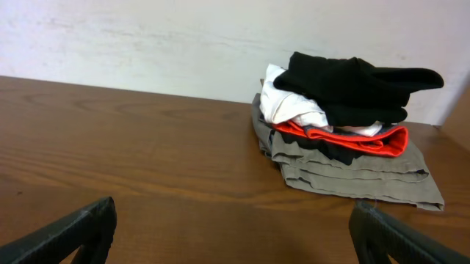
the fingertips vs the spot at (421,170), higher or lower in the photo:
Lower
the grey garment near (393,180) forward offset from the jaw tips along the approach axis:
0.227 m
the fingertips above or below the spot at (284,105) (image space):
Below
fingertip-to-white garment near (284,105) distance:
0.294 m
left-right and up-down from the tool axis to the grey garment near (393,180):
Right 0.244 m / down 0.147 m
